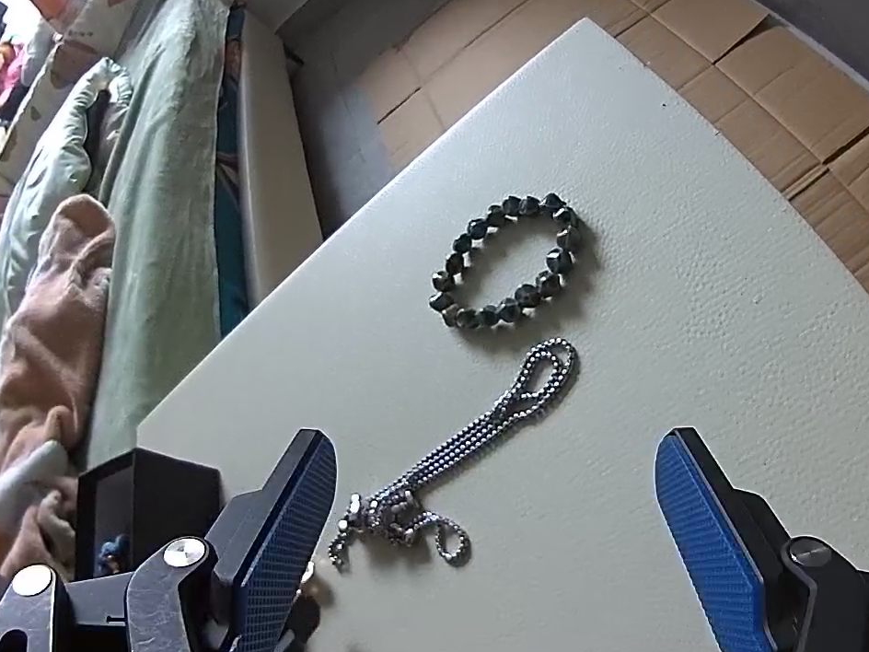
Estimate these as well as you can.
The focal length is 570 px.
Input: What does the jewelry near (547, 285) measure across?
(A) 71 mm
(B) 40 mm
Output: A
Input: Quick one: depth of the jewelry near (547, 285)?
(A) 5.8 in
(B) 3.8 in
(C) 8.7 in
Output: C
